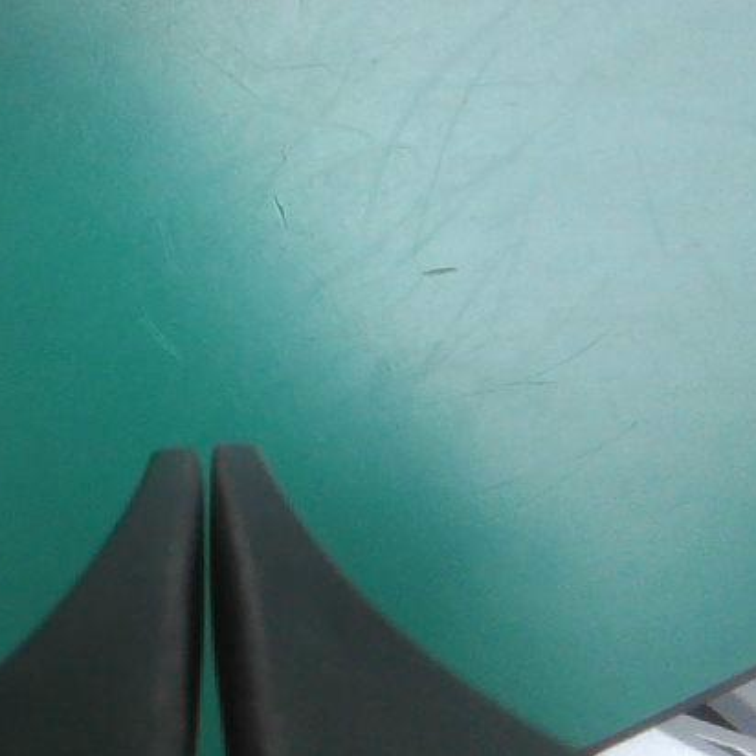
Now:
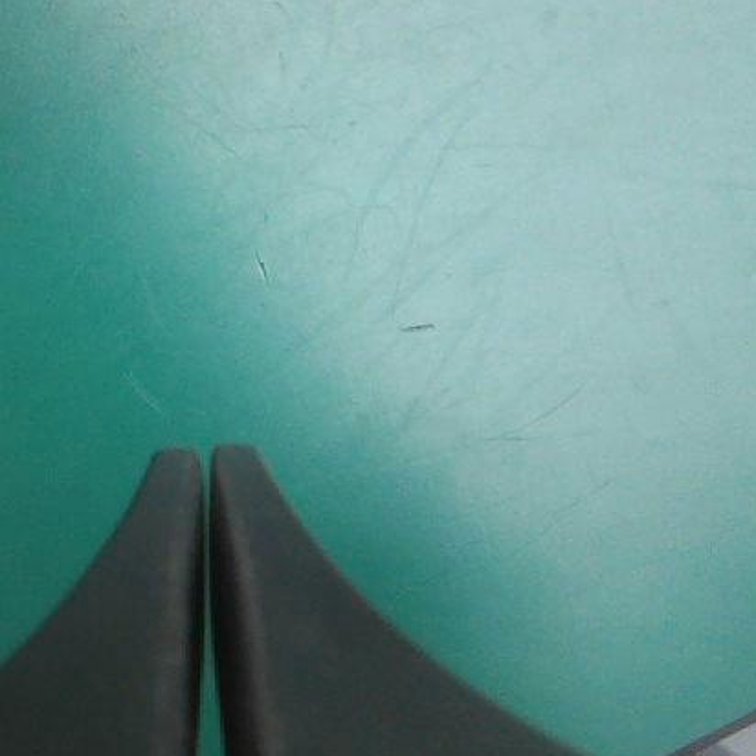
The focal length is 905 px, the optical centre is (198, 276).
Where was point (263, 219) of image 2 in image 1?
[281, 160]
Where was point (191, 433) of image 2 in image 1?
[207, 378]
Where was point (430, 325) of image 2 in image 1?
[452, 268]
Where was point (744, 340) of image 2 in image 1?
out of view
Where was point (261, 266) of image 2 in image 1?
[279, 209]
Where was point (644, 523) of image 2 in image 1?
[670, 468]
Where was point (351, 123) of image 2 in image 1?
[373, 61]
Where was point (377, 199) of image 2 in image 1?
[399, 138]
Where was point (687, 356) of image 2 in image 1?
[718, 299]
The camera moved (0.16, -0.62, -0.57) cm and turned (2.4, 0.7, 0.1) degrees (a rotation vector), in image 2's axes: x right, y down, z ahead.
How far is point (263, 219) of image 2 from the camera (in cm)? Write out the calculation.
Match in image 1: (281, 160)
Lens distortion: small
With the camera's turn undone = (281, 160) rotated by (-2.4, -0.7, -0.1) degrees = (269, 198)
Shift in y = 198 - 219 = -21 px
Pixels from centre = 198 - 276 = -78 px
Depth = (focal length · move down - pixels from centre · move ahead) / shift = (905 · (-0.62) - (-78) · (-0.57)) / (-21) = (-561.1 - 44.46) / (-21) = -605.56 / (-21) = 28.8 cm
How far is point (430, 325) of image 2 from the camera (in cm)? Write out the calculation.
Match in image 1: (452, 268)
Lens distortion: small
With the camera's turn undone = (452, 268) rotated by (-2.4, -0.7, -0.1) degrees = (440, 305)
Shift in y = 305 - 325 = -20 px
Pixels from centre = 305 - 276 = 29 px
Depth = (focal length · move down - pixels from centre · move ahead) / shift = (905 · (-0.62) - 29 · (-0.57)) / (-20) = (-561.1 - (-16.53)) / (-20) = -544.57 / (-20) = 27.2 cm
